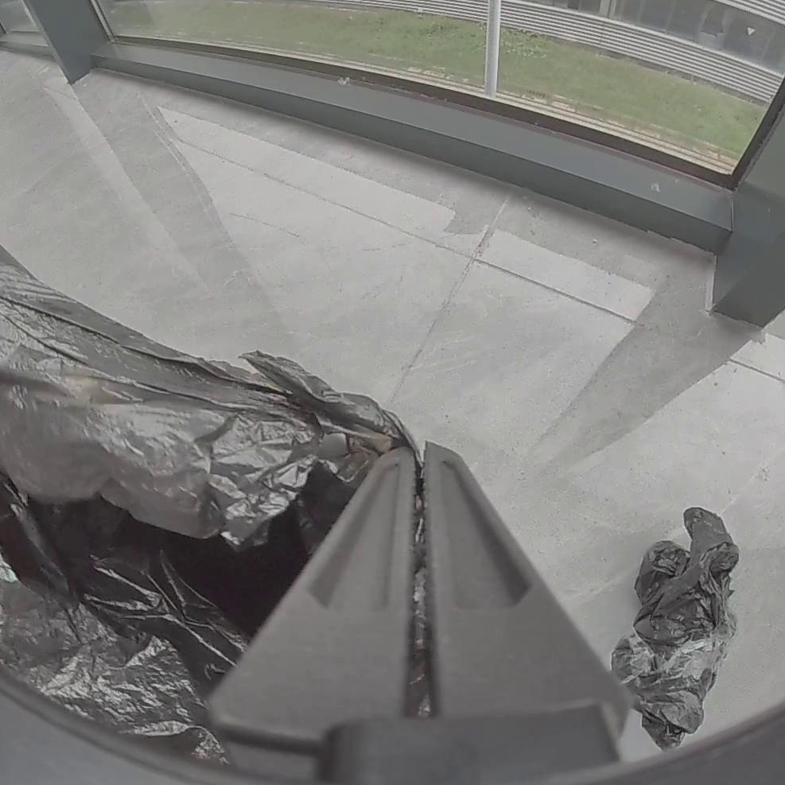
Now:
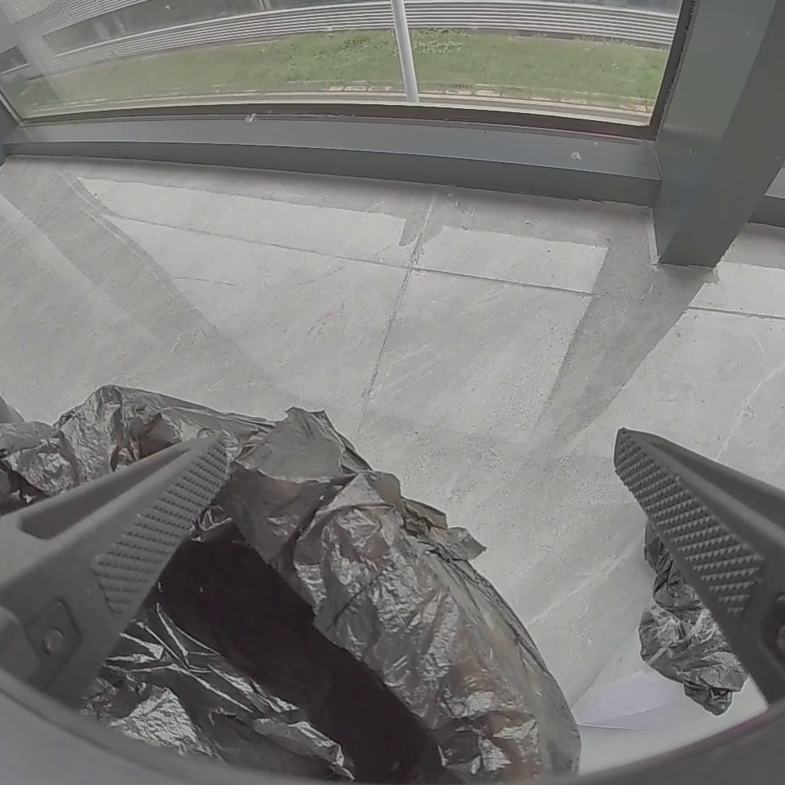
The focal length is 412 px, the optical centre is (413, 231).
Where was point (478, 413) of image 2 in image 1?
[510, 412]
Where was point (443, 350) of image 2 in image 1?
[489, 344]
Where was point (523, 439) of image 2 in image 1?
[547, 447]
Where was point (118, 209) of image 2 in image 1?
[196, 140]
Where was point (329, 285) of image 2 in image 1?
[392, 257]
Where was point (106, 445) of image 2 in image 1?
moved
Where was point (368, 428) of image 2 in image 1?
[402, 400]
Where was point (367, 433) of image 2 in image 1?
[400, 405]
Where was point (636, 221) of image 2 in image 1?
[698, 265]
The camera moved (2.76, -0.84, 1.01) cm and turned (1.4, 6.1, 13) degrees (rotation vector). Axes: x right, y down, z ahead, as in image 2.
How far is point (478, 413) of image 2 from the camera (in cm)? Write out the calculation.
Match in image 1: (510, 412)
Lens distortion: too large to triangulate
Depth by eye ≈ 33.7 cm
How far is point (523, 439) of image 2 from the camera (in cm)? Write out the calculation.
Match in image 1: (547, 447)
Lens distortion: too large to triangulate
Depth by eye ≈ 31.7 cm
